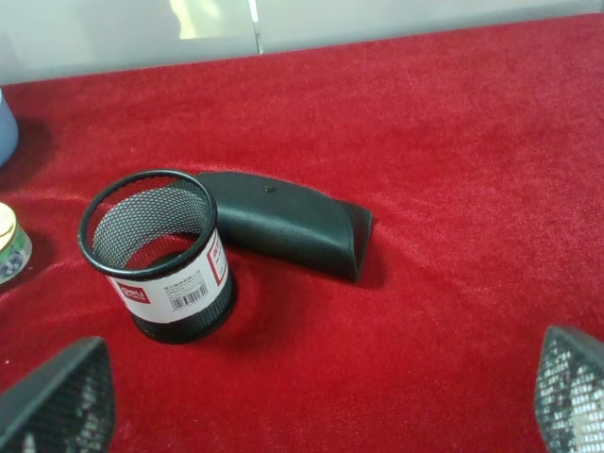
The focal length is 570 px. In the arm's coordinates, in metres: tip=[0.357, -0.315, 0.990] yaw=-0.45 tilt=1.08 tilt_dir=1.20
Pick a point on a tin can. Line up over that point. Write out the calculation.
Tin can: at (15, 244)
Going straight down, the gripper lands: below the picture
Error right in the picture ≈ -0.255 m
Error up in the picture ≈ 0.230 m
Picture right, in the arm's axes = (cos(yaw), sin(yaw)) = (cos(-0.45), sin(-0.45)) = (0.900, -0.435)
Picture up, in the arm's axes = (-sin(yaw), cos(yaw)) = (0.435, 0.900)
Move = error right × picture right + error up × picture up = -0.255 × (0.900, -0.435) + 0.230 × (0.435, 0.900) = (-0.129, 0.318) m
Target = tip + move = (0.357, -0.315) + (-0.129, 0.318) = (0.228, 0.003) m
Distance to move = √((-0.129)² + 0.318²) = 0.343 m
Lined up already (within 0.02 m)? 0.343 ≥ 0.02, so no
